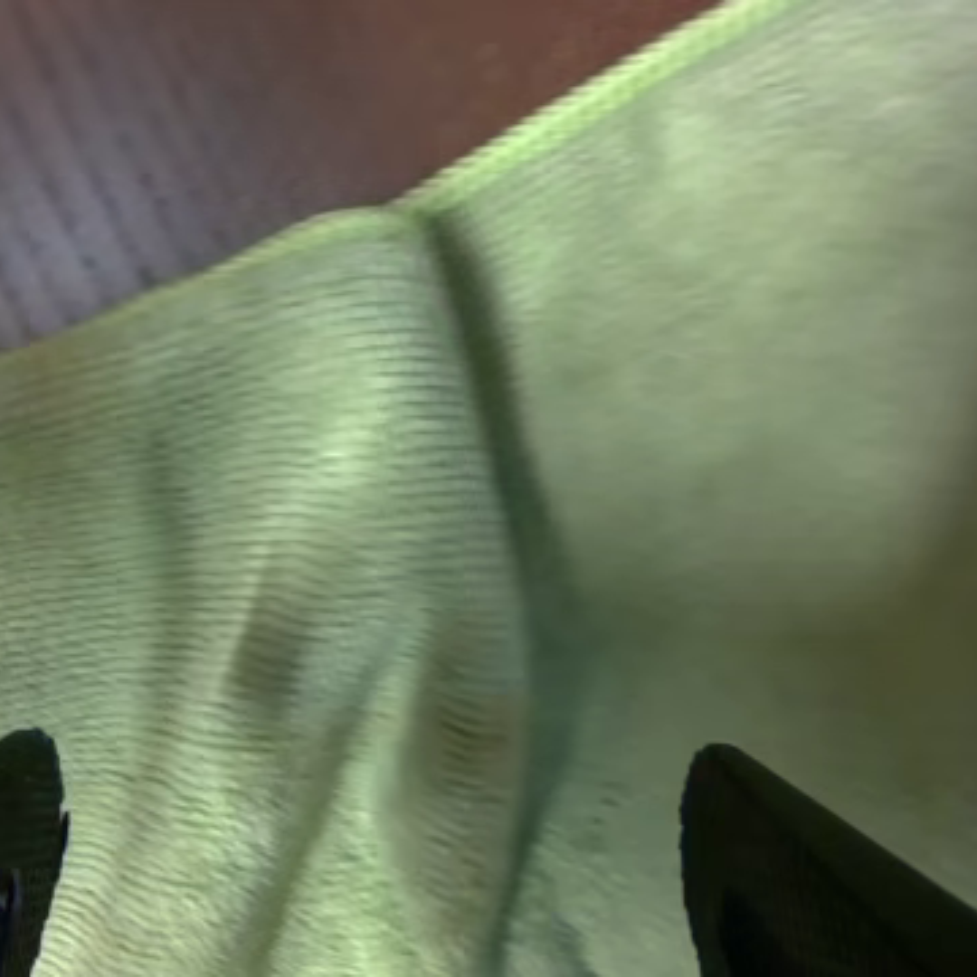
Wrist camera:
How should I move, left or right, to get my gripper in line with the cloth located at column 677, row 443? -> Right.
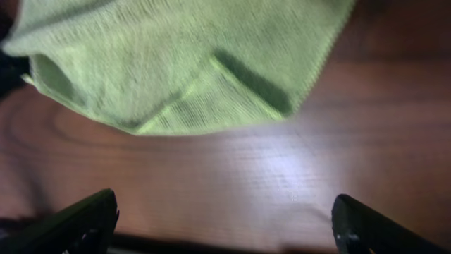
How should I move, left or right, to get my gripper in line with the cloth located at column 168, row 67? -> Left.
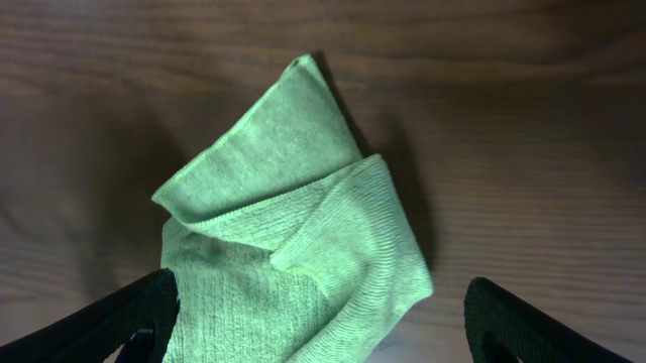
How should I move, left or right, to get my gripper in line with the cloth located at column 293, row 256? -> Left.
